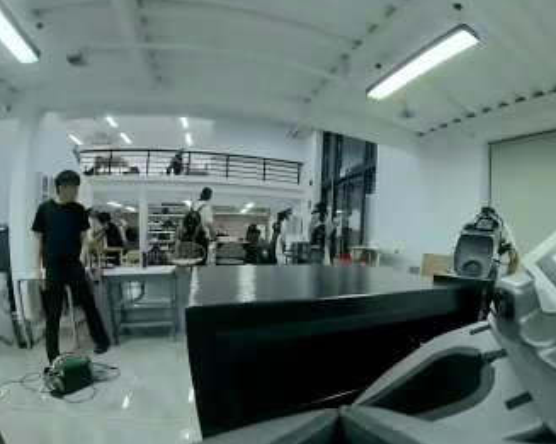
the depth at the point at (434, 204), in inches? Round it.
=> about 139 in
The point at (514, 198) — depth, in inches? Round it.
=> about 98 in
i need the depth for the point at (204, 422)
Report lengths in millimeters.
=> about 181 mm
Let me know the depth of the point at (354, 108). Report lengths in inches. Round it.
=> about 136 in
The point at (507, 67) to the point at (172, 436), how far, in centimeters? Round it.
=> about 419 cm
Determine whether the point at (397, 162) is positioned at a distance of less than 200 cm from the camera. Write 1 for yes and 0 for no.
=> 0
